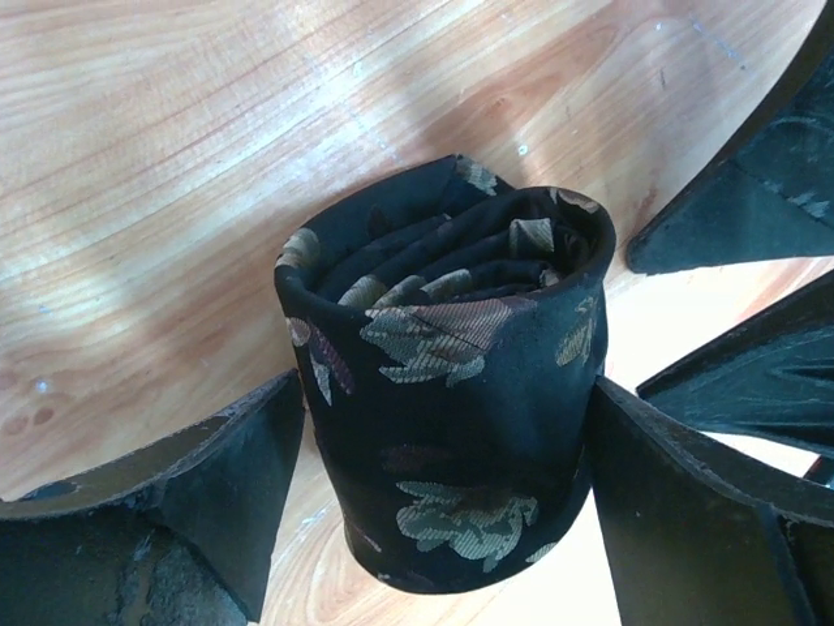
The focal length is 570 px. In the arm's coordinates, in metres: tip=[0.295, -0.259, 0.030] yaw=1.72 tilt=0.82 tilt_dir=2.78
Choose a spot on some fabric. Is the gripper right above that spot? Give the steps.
Fabric: pixel (442, 273)
Where the gripper would land: (441, 383)
Offset right in the picture ≈ -0.007 m
Offset up in the picture ≈ 0.030 m
Picture right, in the arm's axes = (cos(yaw), sin(yaw)) = (cos(1.72), sin(1.72)) = (-0.149, 0.989)
Picture up, in the arm's axes = (-sin(yaw), cos(yaw)) = (-0.989, -0.149)
Move = offset right × picture right + offset up × picture up = -0.007 × (-0.149, 0.989) + 0.030 × (-0.989, -0.149) = (-0.029, -0.011) m
New position = tip + move = (0.295, -0.259) + (-0.029, -0.011) = (0.266, -0.270) m
Distance to move = √((-0.029)² + (-0.011)²) = 0.031 m
Lined up (within 0.02 m)? 0.031 ≥ 0.02, so no
